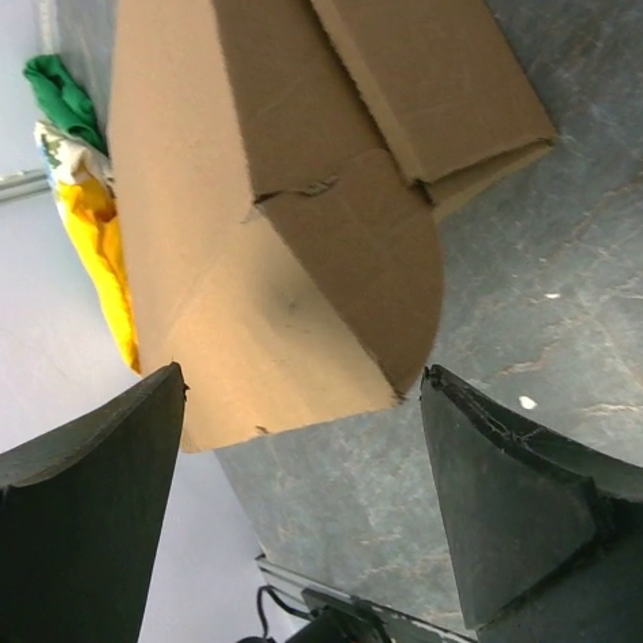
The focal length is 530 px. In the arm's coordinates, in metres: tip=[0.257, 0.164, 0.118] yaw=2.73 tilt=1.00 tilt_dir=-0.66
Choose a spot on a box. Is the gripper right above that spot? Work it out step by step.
Box: pixel (290, 129)
Where the gripper would land: (312, 373)
Gap right in the image: about -0.026 m
Gap up in the image: about 0.060 m
Image right, in the arm's axes = (cos(yaw), sin(yaw)) = (cos(2.73), sin(2.73)) = (-0.916, 0.400)
Image up, in the arm's axes = (-sin(yaw), cos(yaw)) = (-0.400, -0.916)
Move = gap right * image right + gap up * image up = -0.026 * (-0.916, 0.400) + 0.060 * (-0.400, -0.916) = (0.000, -0.065) m
New position = tip + move = (0.257, 0.164) + (0.000, -0.065) = (0.257, 0.099) m
Distance to move = sqrt(0.000^2 + (-0.065)^2) = 0.065 m
Lined up (within 0.02 m)? 0.065 >= 0.02, so no
